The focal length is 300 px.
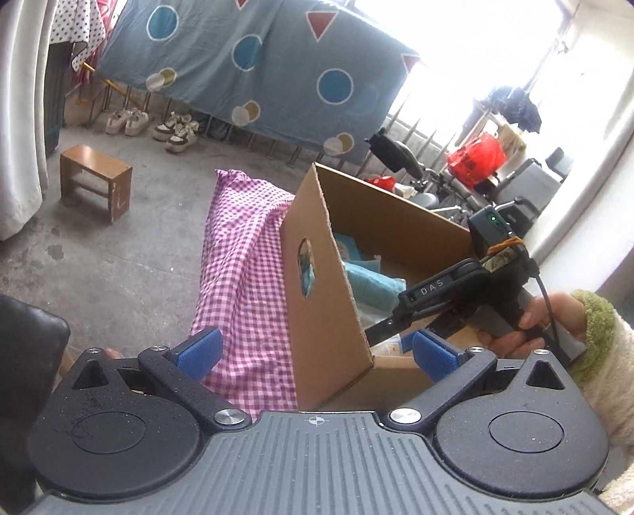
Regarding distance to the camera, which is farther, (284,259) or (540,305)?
(284,259)

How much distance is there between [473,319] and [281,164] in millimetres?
1624

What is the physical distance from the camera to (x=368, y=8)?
126.1 cm

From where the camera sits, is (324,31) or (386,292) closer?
(386,292)

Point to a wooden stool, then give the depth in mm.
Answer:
[95, 178], 783 mm

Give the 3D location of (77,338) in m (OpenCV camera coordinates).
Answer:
(-0.592, 0.191, 0.538)

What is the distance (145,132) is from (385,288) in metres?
1.594

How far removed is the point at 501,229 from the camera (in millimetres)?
257

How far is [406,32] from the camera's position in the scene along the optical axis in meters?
1.371

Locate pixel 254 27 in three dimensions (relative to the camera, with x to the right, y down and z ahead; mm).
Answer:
(-320, -1184, 1141)

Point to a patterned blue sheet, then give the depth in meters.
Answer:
(258, 60), 1.272 meters

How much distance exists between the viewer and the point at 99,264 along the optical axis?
71.0cm

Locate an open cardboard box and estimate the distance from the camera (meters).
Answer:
(317, 277), 0.268 meters

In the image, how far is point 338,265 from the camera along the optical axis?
23.7 centimetres

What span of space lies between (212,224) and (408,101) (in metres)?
1.595

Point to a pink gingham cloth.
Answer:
(246, 277)

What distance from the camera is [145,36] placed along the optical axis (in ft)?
3.400

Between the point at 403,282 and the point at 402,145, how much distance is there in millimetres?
1035

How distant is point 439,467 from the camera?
0.132 feet

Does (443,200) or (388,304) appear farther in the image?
(443,200)

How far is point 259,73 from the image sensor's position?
52.03 inches
